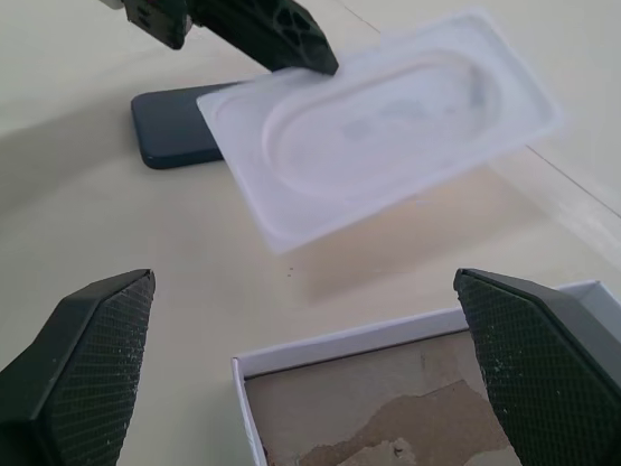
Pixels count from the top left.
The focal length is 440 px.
Query: Please work out how wide the thin white insert at (385, 126) is. Tell me briefly.
Result: Close to 7.9 cm.
Query: distance from camera to the thin white insert at (385, 126)? Tell me briefly.
Result: It's about 22.1 cm away.
